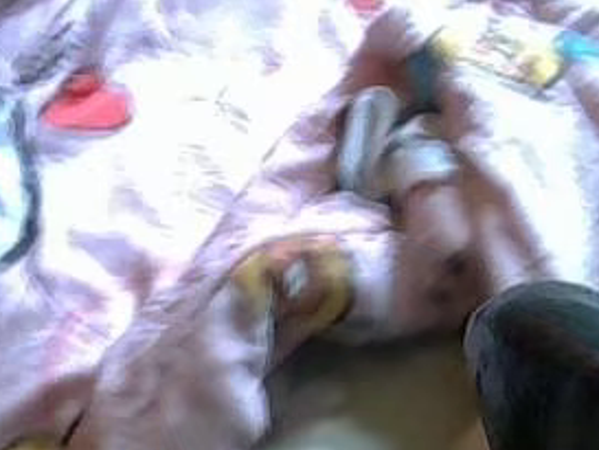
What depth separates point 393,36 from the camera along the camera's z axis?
58.3 centimetres

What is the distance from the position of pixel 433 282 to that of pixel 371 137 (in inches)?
4.23

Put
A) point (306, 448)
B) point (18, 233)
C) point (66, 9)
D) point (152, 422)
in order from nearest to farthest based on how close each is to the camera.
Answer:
point (152, 422) < point (306, 448) < point (18, 233) < point (66, 9)

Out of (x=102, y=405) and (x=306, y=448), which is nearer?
(x=102, y=405)

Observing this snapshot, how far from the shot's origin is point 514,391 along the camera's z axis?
9.5 centimetres

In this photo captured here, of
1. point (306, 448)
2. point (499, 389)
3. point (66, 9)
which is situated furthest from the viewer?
point (66, 9)

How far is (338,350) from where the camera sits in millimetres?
480

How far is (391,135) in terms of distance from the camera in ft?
1.698

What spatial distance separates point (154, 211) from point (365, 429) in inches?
7.35

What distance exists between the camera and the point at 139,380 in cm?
39.3

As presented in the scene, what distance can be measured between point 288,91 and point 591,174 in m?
0.237

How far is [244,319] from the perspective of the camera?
0.404m

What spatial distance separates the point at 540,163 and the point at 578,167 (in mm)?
21

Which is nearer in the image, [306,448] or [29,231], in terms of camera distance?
[306,448]

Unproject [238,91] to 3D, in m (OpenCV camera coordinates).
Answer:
(-0.046, -0.096, 0.641)

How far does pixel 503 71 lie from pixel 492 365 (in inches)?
17.33

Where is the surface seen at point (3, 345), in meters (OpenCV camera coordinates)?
(-0.159, 0.064, 0.455)

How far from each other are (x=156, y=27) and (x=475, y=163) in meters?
0.298

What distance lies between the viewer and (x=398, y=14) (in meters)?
0.590

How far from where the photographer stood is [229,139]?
1.954ft

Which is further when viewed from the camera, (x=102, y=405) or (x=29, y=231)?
(x=29, y=231)

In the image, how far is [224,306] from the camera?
1.325 ft

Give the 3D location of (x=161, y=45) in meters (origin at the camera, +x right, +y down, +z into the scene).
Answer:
(-0.104, -0.133, 0.654)
